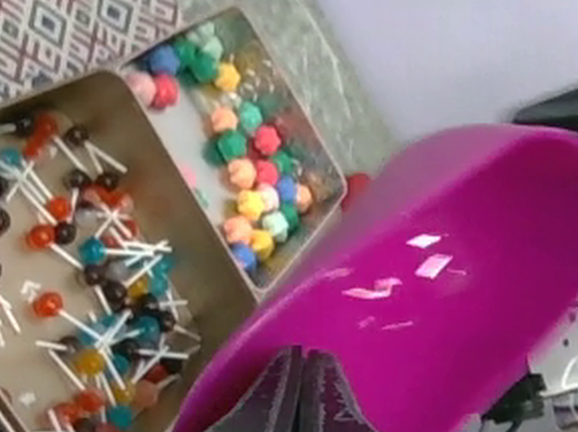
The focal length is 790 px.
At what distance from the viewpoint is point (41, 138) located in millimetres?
466

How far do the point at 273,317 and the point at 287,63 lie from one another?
24.18 inches

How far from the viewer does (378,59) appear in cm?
88.1

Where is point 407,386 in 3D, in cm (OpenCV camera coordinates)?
(2.7, 3.9, 17.9)

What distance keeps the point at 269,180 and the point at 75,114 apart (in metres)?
0.178

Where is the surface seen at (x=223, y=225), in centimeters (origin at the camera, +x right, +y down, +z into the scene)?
(-4.7, 0.7, 58.1)

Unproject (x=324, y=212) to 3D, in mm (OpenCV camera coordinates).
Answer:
(29, -2, 627)

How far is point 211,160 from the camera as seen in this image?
0.600 meters

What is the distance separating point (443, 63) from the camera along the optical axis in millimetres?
855

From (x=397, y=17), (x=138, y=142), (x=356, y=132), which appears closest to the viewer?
(x=138, y=142)

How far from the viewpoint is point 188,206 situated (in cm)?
48.8

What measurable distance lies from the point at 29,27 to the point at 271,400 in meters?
0.447

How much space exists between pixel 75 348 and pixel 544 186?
321mm

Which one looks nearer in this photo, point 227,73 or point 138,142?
point 138,142

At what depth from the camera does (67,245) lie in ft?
1.522

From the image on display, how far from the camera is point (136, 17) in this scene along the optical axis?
582 mm

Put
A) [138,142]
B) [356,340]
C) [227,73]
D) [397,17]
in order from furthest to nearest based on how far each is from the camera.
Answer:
1. [397,17]
2. [227,73]
3. [138,142]
4. [356,340]

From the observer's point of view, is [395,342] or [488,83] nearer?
[395,342]

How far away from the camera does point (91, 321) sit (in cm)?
45.8

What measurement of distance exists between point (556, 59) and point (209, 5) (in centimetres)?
36.5

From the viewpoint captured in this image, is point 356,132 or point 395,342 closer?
point 395,342

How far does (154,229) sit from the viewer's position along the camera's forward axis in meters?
0.505

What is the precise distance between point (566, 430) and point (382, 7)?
1.850ft
